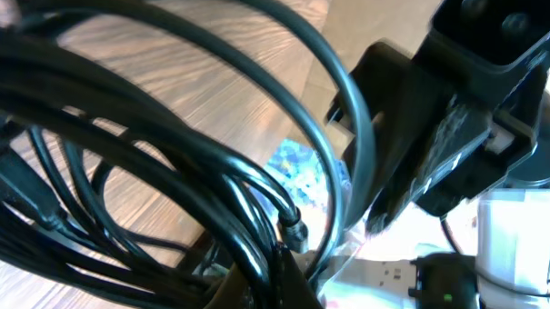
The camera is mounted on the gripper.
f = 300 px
1. How far is the point at (x=257, y=124) from me, looking through this camera?
That's 0.570 m.
2. What distance separates the point at (x=257, y=124) from the point at (x=378, y=292)?
roughly 0.346 m
3. the depth at the point at (x=3, y=10)?
0.121 m, roughly.
4. Tell me the distance from the camera to the point at (x=413, y=124).
Close to 0.138 m.
5. What is the range offset of the point at (x=378, y=292) behind the point at (x=520, y=15)?
The point at (x=378, y=292) is 0.262 m farther back.
